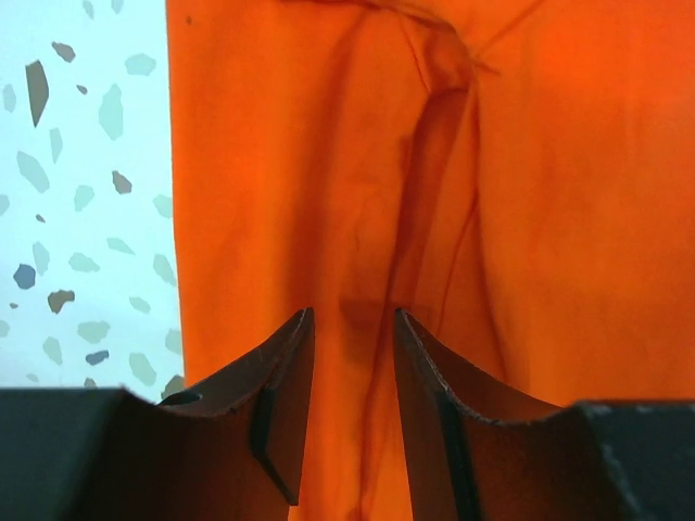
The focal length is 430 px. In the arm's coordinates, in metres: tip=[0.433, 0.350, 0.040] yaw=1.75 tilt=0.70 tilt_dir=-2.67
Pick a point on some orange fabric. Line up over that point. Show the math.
Orange fabric: at (471, 163)
Where the gripper would land: (359, 309)
Error right in the image ≈ 0.038 m
Error up in the image ≈ 0.053 m
Image right, in the arm's axes = (cos(yaw), sin(yaw)) = (cos(1.75), sin(1.75)) = (-0.178, 0.984)
Image up, in the arm's axes = (-sin(yaw), cos(yaw)) = (-0.984, -0.178)
Move = error right × image right + error up × image up = 0.038 × (-0.178, 0.984) + 0.053 × (-0.984, -0.178) = (-0.059, 0.028) m
New position = tip + move = (0.433, 0.350) + (-0.059, 0.028) = (0.374, 0.378) m
Distance to move = √((-0.059)² + 0.028²) = 0.065 m
Lined up already (within 0.02 m)? 0.065 ≥ 0.02, so no
